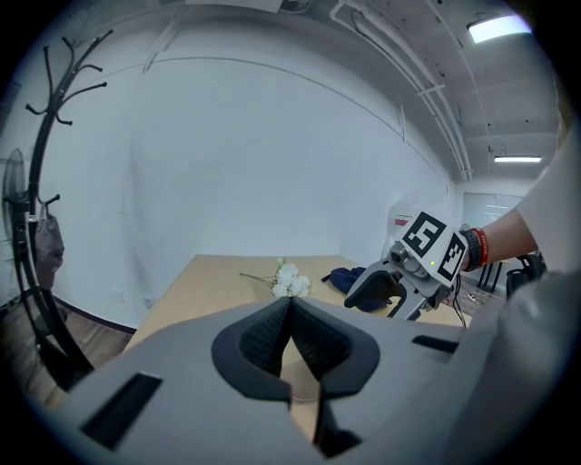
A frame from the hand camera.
### How far is point (328, 163) beyond point (195, 217) as seen from the camera in cm? Leave out the unit.
26.2

### Give the depth of point (305, 271) relative to the camera. (Unit: cm) Leave out the unit.
71.9

### How far does point (233, 158) lie from the point of view of this shot in cm? Leave out the unit.
75.3

### Give me the range from the camera to point (252, 252). (Unit: cm) Leave out the unit.
86.3

### Point (305, 271) and point (328, 163): distance in cm? Leave out the unit.
81.6

### I'm checking: point (329, 264) further than 100 cm from the camera? (Y/N)
N.

### how far away is point (171, 170) from the camera in this shot
(Unit: cm) Leave out the unit.
63.1

### Measure point (252, 252) to point (329, 264), straight line. (Unit: cm) Leave out the unit.
50.5

